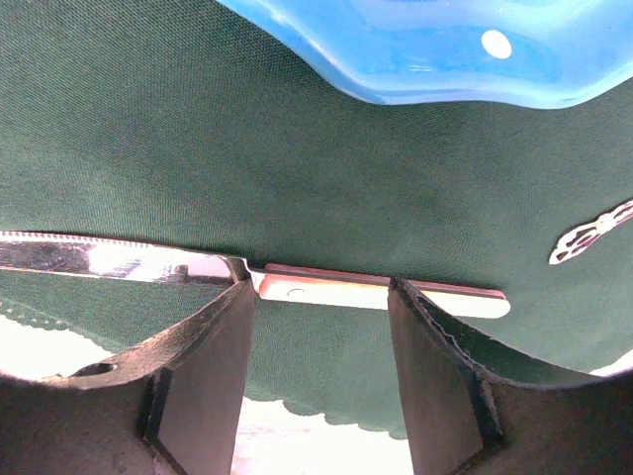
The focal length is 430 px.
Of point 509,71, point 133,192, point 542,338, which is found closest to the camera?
point 509,71

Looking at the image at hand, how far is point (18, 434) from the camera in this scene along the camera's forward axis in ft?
0.134

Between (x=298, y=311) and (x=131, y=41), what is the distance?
0.114m

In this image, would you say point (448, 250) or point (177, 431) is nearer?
point (177, 431)

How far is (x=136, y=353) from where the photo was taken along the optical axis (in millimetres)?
84

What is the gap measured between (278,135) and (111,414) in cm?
8.0

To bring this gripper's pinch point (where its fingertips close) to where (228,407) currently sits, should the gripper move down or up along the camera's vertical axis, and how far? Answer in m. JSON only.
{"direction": "down", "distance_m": 0.027}

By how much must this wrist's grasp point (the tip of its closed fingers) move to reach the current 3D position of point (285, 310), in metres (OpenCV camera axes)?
(-0.014, 0.012, 0.020)

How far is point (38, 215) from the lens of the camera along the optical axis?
0.374ft

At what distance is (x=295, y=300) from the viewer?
0.525 feet

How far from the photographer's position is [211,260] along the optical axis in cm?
14.0

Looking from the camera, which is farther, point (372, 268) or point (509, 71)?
point (372, 268)

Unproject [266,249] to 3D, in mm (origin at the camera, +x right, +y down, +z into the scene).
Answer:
(-17, 4, 144)

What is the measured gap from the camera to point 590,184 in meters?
0.162

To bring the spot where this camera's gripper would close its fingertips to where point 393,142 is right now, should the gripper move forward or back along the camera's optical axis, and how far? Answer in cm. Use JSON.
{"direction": "back", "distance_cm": 2.5}

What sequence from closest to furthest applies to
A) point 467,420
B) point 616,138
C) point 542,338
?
point 467,420 < point 616,138 < point 542,338

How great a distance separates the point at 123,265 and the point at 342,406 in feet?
0.541

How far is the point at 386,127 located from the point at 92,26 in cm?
7.4

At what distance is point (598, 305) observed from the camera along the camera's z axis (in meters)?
0.239

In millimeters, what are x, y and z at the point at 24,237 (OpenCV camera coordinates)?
(-79, 0, 117)

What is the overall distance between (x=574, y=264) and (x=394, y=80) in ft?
0.530

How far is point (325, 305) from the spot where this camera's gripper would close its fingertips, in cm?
2.7

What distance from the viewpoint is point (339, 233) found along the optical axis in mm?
146

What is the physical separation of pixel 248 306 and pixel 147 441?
7.8cm

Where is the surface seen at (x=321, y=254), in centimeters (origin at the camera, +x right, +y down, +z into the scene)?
(0.2, 0.6, 15.2)

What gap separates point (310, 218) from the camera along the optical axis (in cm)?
13.8

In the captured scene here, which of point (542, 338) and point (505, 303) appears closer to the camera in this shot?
point (505, 303)
